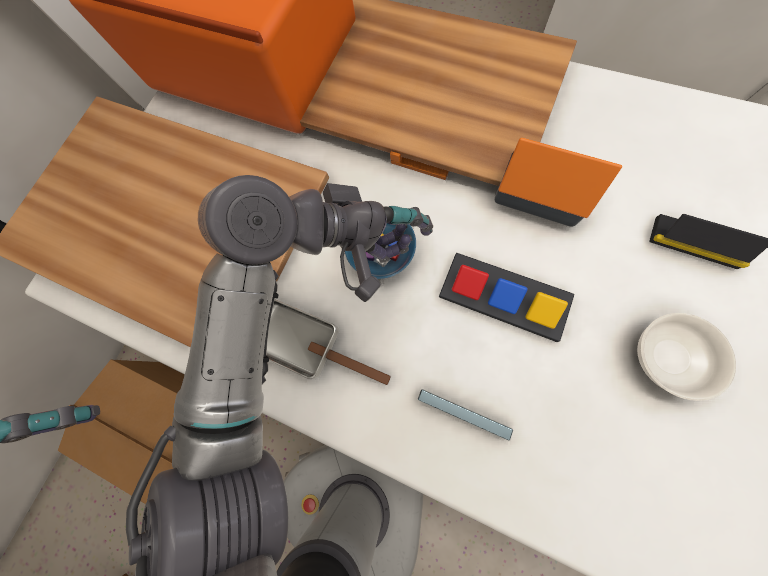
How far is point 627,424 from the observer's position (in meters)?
0.443

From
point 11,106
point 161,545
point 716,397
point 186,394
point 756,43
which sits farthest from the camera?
point 756,43

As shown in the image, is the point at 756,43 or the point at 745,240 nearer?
the point at 745,240

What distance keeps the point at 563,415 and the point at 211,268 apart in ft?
1.528

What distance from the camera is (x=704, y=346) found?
0.444 m

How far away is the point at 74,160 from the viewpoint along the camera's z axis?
2.050 feet

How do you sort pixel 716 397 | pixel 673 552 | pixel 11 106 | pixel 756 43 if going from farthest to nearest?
pixel 756 43 > pixel 11 106 > pixel 716 397 > pixel 673 552

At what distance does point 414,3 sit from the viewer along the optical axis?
5.376ft

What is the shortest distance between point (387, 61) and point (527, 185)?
1.133 feet

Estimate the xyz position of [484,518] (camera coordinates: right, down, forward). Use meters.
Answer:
(0.131, 0.299, 0.432)

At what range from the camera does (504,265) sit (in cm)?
51.3

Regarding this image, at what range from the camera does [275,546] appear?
231 millimetres

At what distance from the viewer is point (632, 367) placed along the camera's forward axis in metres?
0.459

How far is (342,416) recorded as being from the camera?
0.480 meters

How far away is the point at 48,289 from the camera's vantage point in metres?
0.581

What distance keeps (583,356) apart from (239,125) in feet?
2.315

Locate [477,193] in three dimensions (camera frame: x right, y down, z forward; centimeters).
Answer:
(15.4, -15.6, 54.7)

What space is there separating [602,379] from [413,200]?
0.384m

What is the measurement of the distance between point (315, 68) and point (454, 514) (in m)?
1.267

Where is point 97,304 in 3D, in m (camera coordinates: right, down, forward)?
(-0.487, 0.028, 0.565)

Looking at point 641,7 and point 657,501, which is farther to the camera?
point 641,7

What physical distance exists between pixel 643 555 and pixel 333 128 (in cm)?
73.9

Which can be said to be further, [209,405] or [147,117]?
[147,117]
